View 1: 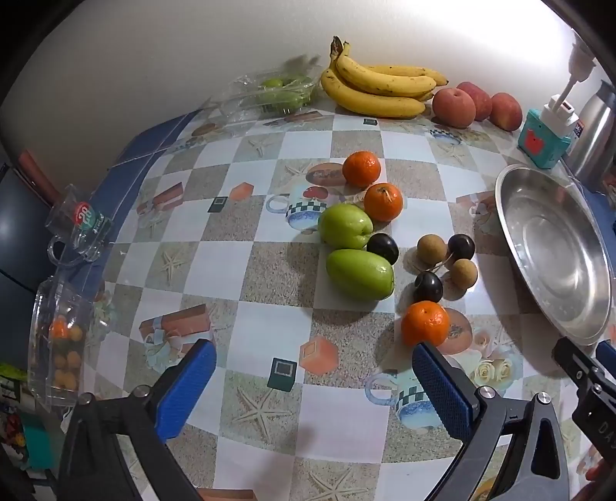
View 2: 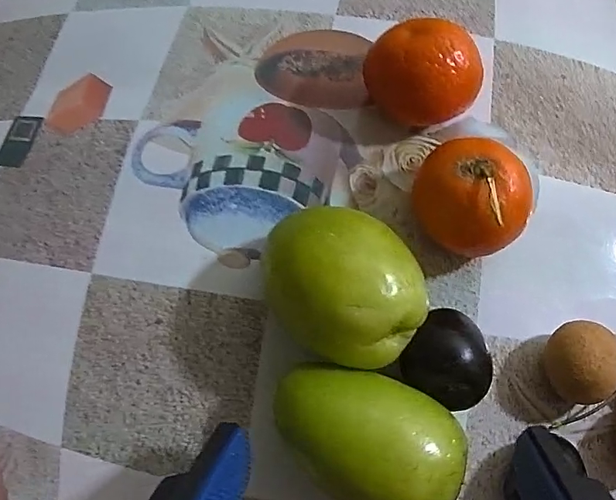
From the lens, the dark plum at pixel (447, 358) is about 11.9 cm away.
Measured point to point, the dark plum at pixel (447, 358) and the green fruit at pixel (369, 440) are 3.1 cm apart.
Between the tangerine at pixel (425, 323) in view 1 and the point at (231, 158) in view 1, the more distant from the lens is the point at (231, 158) in view 1.
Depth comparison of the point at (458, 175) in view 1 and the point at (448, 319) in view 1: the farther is the point at (458, 175) in view 1.
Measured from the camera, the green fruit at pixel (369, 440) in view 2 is 10.5 cm away.
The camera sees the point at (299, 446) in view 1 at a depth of 14.5 cm.
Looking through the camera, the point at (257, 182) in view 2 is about 16.4 cm away.
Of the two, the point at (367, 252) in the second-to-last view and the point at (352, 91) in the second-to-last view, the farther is the point at (352, 91) in the second-to-last view.
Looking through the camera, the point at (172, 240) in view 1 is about 25.0 cm away.
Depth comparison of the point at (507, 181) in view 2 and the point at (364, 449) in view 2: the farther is the point at (507, 181) in view 2.
